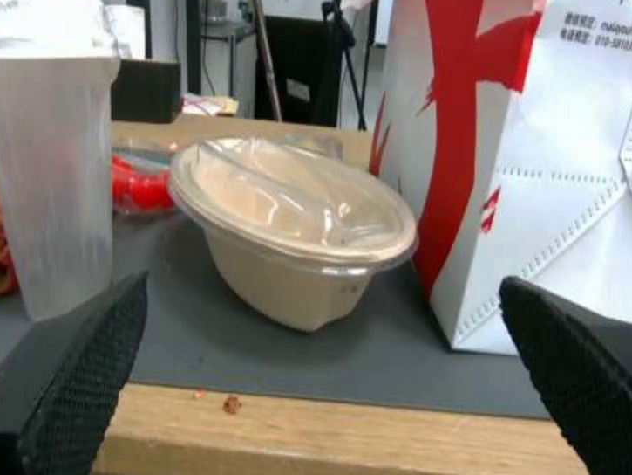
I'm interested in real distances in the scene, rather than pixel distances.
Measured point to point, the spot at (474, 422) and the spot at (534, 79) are 14.3 centimeters apart.
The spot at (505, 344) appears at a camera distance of 28.3 centimeters.
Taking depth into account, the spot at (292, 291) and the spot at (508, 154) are 13.6 centimeters apart.
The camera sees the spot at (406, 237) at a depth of 25.9 centimeters.
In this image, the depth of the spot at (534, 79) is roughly 23.7 centimeters.
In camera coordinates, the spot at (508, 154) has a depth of 24.5 centimeters.
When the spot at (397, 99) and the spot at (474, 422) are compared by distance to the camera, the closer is the spot at (474, 422).
